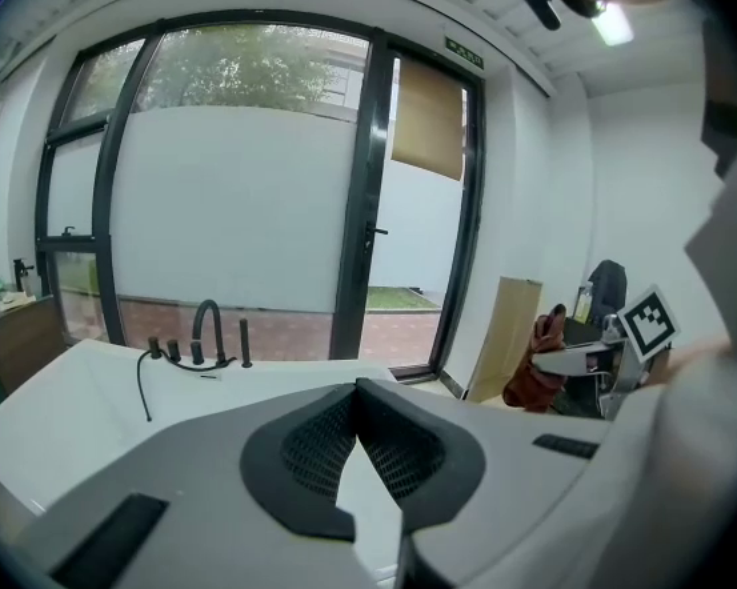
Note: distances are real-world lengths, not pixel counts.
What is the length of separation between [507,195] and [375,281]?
42.31 inches

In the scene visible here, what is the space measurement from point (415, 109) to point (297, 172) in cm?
89.1

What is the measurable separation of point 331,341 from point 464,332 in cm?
101.6

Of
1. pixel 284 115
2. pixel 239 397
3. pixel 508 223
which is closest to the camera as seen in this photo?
pixel 239 397

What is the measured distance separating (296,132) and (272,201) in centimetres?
43.3

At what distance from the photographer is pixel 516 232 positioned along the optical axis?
3.800ft

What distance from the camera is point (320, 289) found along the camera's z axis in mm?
1216

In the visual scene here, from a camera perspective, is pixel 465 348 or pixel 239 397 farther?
pixel 465 348

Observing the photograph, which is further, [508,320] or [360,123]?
[508,320]

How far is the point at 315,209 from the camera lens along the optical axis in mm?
1072

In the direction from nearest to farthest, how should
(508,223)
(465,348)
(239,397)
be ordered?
(239,397)
(508,223)
(465,348)

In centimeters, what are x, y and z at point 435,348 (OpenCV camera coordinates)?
(56.3, 45.6, 165.1)

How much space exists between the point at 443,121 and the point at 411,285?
1.202 m

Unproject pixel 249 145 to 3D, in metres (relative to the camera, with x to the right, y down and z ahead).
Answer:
(-0.645, -0.827, 0.845)

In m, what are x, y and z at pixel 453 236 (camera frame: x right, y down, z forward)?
(0.632, -0.422, 1.406)

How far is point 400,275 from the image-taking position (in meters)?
1.349

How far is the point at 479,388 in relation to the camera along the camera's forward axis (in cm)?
140.7

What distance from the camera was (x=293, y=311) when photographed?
121.2 centimetres

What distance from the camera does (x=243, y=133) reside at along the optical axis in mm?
809

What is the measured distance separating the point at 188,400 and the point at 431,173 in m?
1.733

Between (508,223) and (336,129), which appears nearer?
(336,129)

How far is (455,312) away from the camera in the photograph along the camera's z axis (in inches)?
60.88

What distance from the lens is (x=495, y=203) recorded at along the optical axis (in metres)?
1.233
